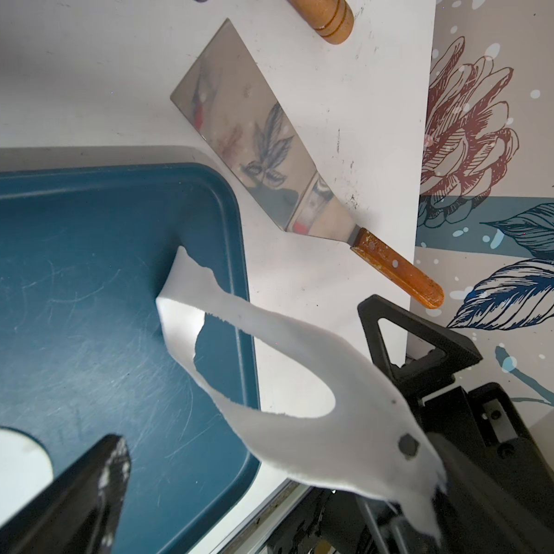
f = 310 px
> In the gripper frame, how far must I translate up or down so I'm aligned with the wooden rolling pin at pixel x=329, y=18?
Up by 5.6 inches.
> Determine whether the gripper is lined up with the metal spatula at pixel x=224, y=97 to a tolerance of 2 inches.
No.
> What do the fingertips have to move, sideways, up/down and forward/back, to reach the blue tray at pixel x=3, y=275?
Left by 5.0 inches, up by 0.8 inches, forward by 2.6 inches.
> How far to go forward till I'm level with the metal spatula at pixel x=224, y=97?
7.3 inches.
